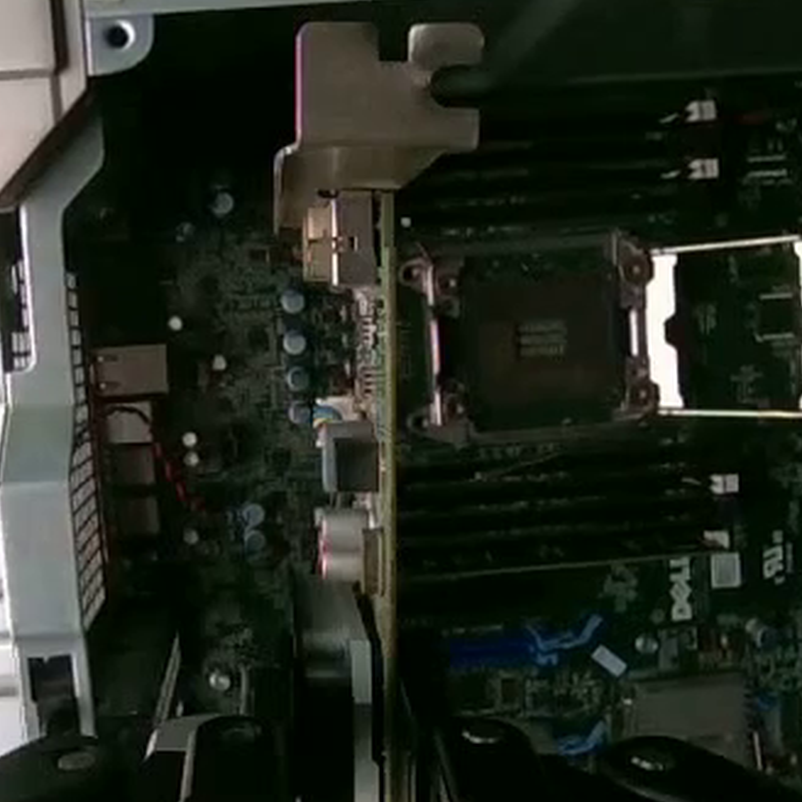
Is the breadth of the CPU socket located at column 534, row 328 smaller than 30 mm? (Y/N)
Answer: N
